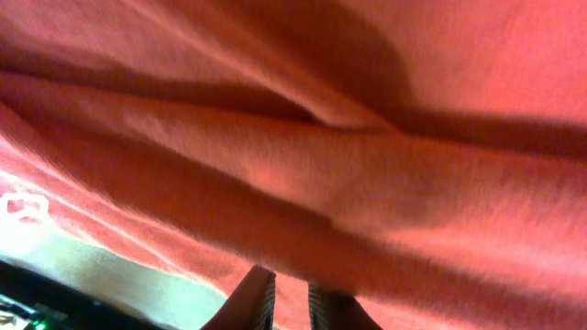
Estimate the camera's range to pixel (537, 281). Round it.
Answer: 3 in or so.
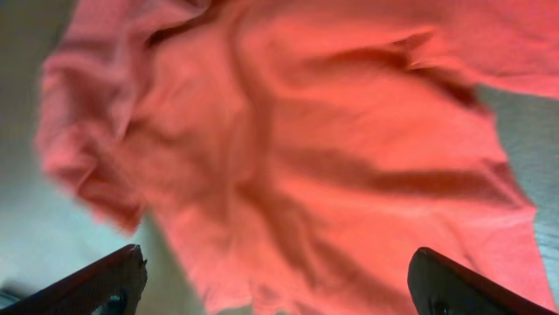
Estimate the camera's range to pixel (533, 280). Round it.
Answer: 10 in or so.
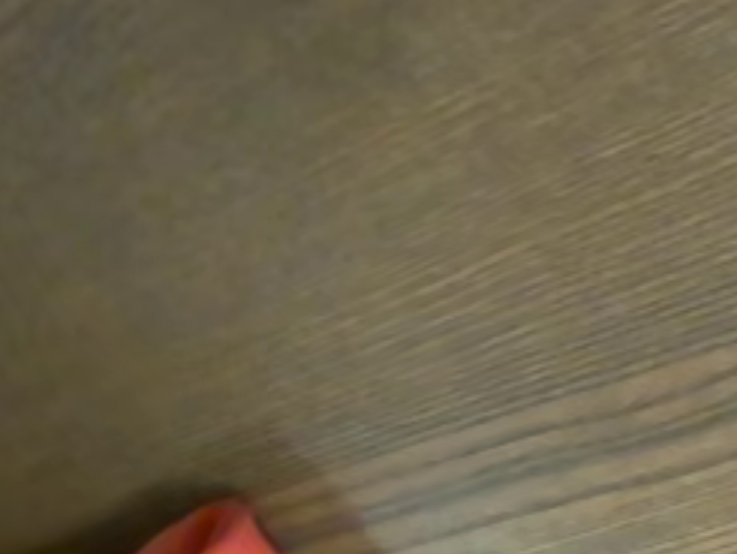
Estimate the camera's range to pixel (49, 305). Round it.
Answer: 12 in or so.
